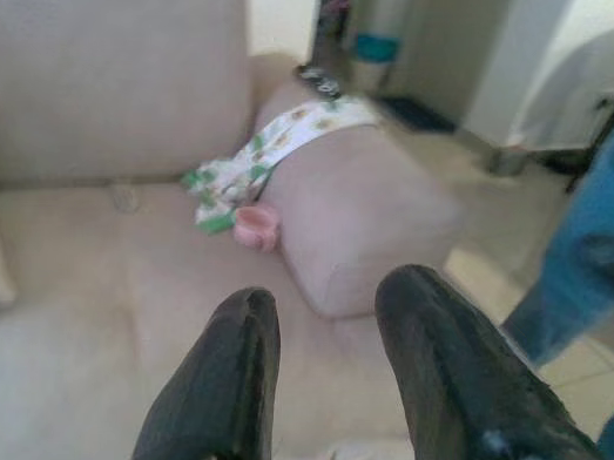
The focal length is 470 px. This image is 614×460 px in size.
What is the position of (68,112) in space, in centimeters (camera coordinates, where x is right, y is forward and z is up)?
(-42.6, 82.7, 21.1)

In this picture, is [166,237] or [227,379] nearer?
[227,379]

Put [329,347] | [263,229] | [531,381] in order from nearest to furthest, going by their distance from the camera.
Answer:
[531,381] → [329,347] → [263,229]

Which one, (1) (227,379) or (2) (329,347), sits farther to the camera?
(2) (329,347)

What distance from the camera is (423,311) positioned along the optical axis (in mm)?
81

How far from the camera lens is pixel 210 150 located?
3.058 feet

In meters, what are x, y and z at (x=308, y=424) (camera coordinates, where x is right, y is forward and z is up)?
(0.002, 0.561, -0.235)

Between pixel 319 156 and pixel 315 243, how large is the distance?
0.554 feet

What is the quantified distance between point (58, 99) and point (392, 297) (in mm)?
888

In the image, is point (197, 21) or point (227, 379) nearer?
point (227, 379)

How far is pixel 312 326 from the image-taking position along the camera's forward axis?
697 mm

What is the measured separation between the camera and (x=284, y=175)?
840mm

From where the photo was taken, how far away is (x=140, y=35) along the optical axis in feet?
2.75

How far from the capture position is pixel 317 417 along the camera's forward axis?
57.1cm

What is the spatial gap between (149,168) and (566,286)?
32.87 inches

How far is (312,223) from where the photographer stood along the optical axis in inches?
29.90

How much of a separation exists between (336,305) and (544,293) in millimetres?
517

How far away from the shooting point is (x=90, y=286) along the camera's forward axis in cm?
66.5

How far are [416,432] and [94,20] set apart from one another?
918 mm

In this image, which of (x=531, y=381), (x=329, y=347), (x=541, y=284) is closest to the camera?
(x=531, y=381)

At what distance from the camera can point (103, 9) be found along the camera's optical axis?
812 millimetres

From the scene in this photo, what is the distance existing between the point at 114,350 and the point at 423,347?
591mm

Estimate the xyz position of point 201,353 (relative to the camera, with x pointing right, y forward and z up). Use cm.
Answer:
(-1.6, 7.1, -1.9)
